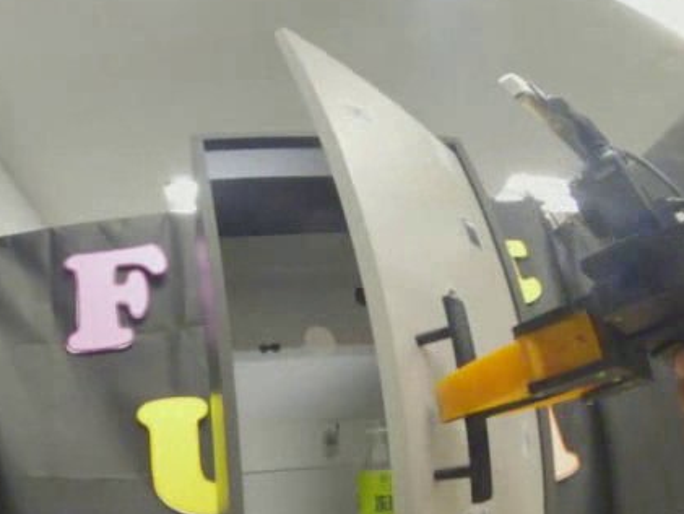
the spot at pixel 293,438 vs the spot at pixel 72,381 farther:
the spot at pixel 72,381
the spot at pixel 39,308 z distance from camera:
47 inches
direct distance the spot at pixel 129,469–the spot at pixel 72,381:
12 inches
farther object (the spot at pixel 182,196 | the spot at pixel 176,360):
the spot at pixel 182,196
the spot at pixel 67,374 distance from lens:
43 inches
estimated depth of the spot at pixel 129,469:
38 inches
